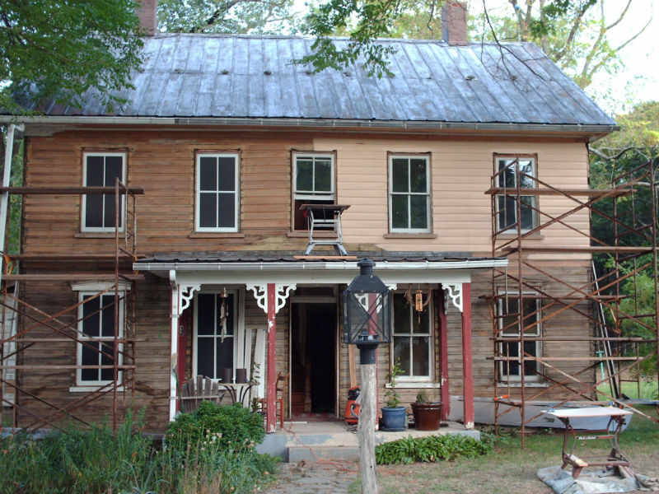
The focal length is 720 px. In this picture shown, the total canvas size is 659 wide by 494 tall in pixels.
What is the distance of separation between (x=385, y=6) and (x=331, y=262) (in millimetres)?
4775

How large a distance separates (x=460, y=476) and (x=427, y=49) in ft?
35.5

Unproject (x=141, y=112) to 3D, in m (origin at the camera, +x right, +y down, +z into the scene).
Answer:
(-3.59, -2.57, 13.70)

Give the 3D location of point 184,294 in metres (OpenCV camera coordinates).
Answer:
(-2.77, 0.90, 13.70)

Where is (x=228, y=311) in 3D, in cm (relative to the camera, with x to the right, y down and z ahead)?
(-196, 126, 1396)

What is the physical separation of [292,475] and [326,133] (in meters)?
6.67

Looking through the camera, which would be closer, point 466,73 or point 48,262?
point 48,262

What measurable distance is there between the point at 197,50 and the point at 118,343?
7526 millimetres

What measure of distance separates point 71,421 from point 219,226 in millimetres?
4440

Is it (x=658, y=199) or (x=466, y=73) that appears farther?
(x=658, y=199)

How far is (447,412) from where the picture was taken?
13.4 meters

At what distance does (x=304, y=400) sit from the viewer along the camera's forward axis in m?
14.8

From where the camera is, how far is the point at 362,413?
7766mm

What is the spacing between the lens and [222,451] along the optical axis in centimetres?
1047

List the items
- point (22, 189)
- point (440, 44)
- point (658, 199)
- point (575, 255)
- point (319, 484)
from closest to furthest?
point (319, 484) < point (22, 189) < point (575, 255) < point (440, 44) < point (658, 199)

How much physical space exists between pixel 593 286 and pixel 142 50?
11.3 meters

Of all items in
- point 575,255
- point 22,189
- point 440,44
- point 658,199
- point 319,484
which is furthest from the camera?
point 658,199

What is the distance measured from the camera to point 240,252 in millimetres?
13633

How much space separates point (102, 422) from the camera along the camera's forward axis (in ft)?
39.9

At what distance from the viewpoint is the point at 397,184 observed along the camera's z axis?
47.2 ft

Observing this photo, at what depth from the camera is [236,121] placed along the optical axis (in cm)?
1351

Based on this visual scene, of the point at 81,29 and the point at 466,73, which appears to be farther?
the point at 466,73

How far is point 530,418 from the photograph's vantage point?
45.2 ft
